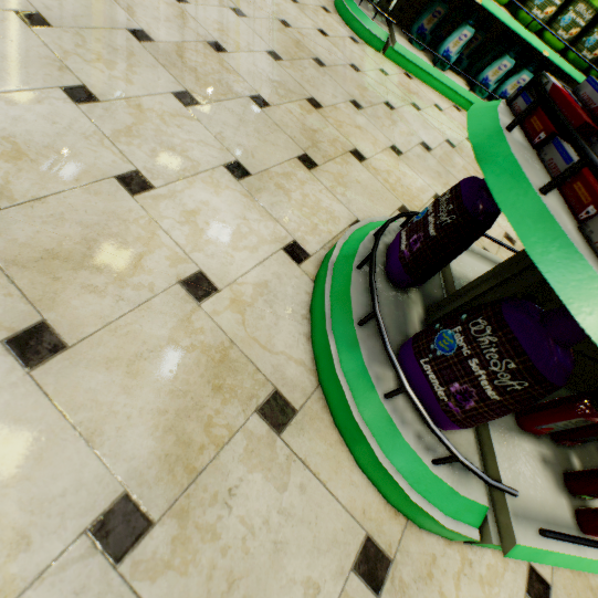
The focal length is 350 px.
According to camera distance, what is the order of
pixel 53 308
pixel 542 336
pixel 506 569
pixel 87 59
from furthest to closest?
pixel 87 59 → pixel 506 569 → pixel 53 308 → pixel 542 336

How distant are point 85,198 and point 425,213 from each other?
111cm

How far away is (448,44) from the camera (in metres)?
3.25

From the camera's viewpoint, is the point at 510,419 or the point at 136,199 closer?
the point at 136,199

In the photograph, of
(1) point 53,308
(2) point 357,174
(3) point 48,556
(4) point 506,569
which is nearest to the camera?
(3) point 48,556

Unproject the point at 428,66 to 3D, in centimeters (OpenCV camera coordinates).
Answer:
(123, -223, 335)

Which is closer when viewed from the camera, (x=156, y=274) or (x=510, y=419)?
(x=156, y=274)

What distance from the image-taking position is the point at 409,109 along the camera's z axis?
9.40 feet

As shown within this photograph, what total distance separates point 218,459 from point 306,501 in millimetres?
259

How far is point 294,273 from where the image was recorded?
1.32 m

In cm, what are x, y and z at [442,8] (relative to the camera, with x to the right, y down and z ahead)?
(130, -265, 316)

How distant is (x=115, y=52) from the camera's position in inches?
57.4

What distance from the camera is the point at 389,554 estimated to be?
979 mm

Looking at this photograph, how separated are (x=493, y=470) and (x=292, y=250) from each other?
97 cm

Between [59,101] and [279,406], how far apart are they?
50.6 inches

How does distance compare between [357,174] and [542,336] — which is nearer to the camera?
[542,336]

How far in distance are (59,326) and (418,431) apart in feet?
3.25

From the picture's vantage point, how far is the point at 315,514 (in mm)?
933

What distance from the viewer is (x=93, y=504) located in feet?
2.37

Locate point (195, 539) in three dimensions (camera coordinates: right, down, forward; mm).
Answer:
(-227, 520, 780)

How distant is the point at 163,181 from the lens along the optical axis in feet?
4.03

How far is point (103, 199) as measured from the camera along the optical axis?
42.4 inches

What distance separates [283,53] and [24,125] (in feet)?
5.86
